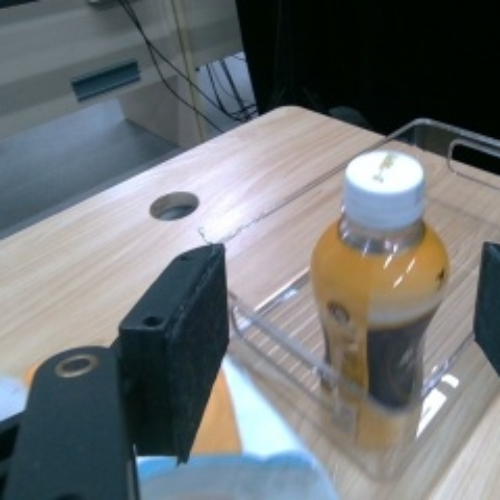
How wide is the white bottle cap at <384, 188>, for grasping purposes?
about 1.1 inches
